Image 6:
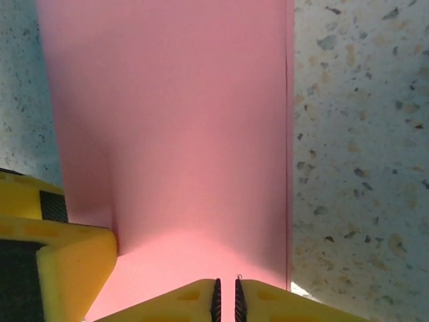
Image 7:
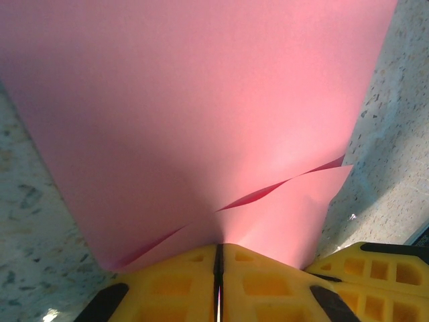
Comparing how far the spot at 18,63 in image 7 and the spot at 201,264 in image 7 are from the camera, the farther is the spot at 201,264 in image 7.
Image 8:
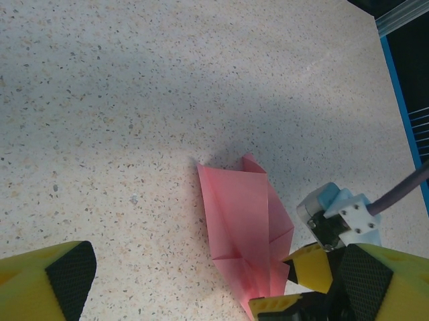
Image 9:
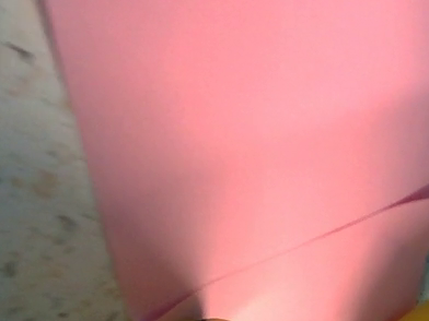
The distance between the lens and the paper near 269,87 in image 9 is 8.3 cm.
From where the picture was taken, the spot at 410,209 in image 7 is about 25.5 cm away.
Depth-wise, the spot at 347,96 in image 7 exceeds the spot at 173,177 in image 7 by 3.2 cm.
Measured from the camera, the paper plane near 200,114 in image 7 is 6.5 cm away.
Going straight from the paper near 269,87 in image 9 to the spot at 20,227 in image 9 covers 5.1 cm.
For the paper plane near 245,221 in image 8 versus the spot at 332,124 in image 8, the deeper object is the spot at 332,124 in image 8.
